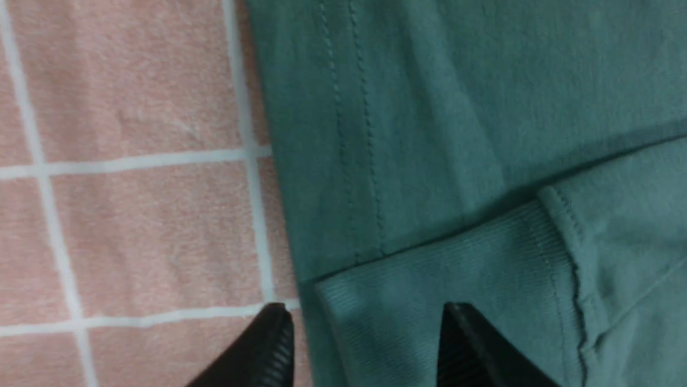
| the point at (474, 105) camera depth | 4.9 in |
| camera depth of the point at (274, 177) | 5.0 in |
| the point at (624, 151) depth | 5.0 in |
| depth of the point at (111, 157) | 5.0 in |
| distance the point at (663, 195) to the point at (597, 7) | 1.8 in |
